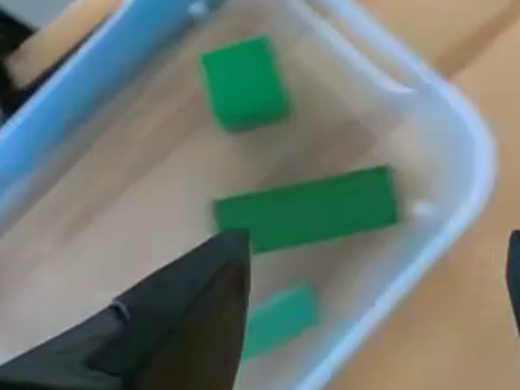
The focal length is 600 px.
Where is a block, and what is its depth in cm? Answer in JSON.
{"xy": [299, 214], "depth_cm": 24.8}
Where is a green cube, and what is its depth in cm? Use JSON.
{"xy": [283, 316], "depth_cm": 25.7}
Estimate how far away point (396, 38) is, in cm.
27.2
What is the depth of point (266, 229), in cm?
24.8
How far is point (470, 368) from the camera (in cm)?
25.5
